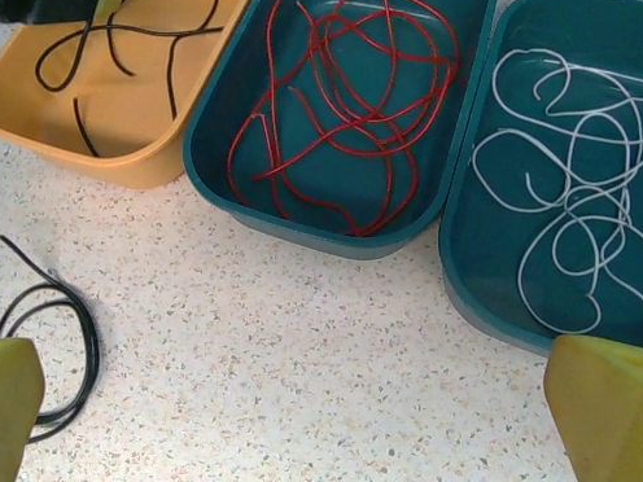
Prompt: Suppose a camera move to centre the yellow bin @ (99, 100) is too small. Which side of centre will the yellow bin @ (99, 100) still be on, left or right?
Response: left

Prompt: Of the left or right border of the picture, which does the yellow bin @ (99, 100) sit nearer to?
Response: left

